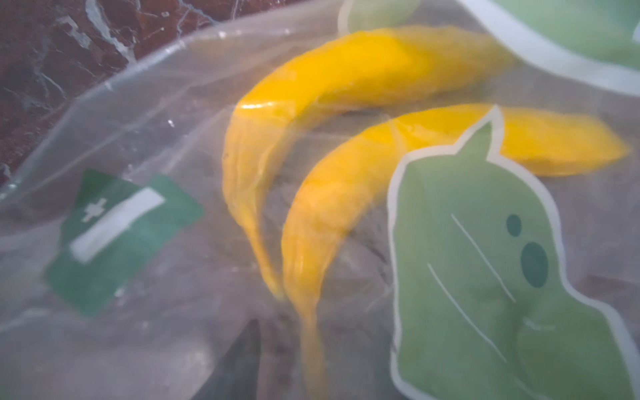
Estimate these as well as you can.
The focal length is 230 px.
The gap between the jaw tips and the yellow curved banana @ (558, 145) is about 145 millimeters.
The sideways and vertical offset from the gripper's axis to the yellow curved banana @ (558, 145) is 121 millimeters to the right and 61 millimeters up.
